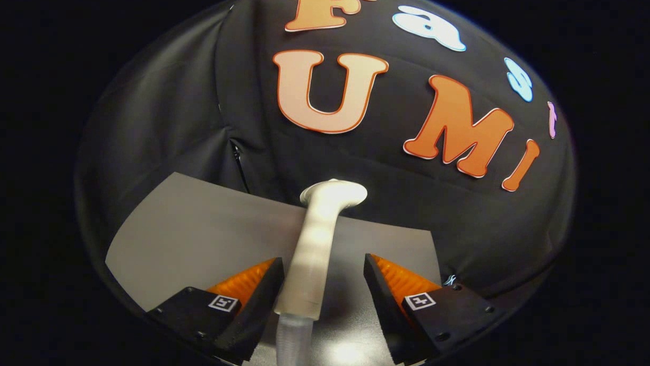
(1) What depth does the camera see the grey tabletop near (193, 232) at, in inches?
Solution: about 7.2 in
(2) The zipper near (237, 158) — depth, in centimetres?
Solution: about 74.5 cm
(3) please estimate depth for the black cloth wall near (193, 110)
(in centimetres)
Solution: about 43.7 cm
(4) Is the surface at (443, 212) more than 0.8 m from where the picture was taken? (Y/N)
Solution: N
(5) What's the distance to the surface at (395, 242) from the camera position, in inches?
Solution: about 8.6 in
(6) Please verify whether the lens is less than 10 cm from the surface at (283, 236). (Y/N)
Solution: N
